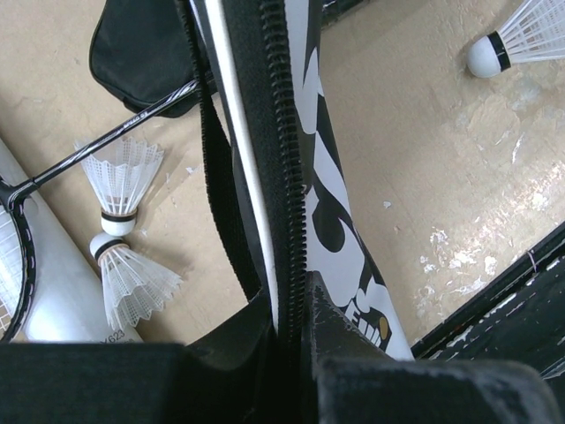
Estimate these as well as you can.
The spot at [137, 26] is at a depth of 0.302 m.
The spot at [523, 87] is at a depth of 0.249 m.
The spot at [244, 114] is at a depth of 0.075 m.
